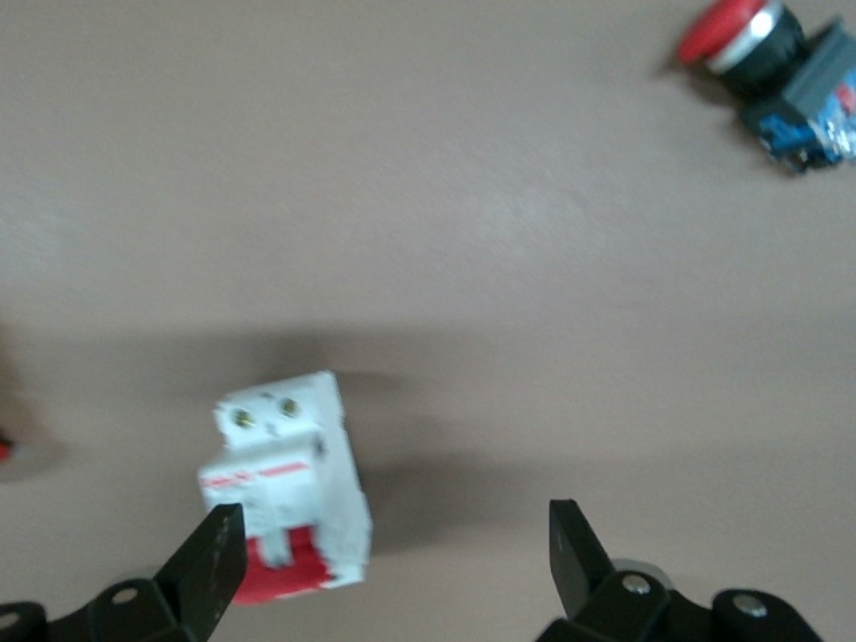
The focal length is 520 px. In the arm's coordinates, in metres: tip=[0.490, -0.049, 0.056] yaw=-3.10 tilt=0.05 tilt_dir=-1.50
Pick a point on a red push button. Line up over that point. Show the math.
Red push button: pixel (763, 54)
Going straight down, the gripper lands at: (405, 448)
Offset right in the picture ~ 0.138 m
Offset up in the picture ~ 0.155 m
Picture right, in the arm's axes = (cos(yaw), sin(yaw)) = (cos(-3.10), sin(-3.10)) = (-0.999, -0.042)
Picture up, in the arm's axes = (-sin(yaw), cos(yaw)) = (0.042, -0.999)
Move = offset right * picture right + offset up * picture up = 0.138 * (-0.999, -0.042) + 0.155 * (0.042, -0.999) = (-0.131, -0.161) m
Goal = tip + move = (0.490, -0.049) + (-0.131, -0.161) = (0.359, -0.210) m
Length of the move = sqrt((-0.131)**2 + (-0.161)**2) = 0.208 m
Lined up already (within 0.02 m)? 0.208 >= 0.02, so no
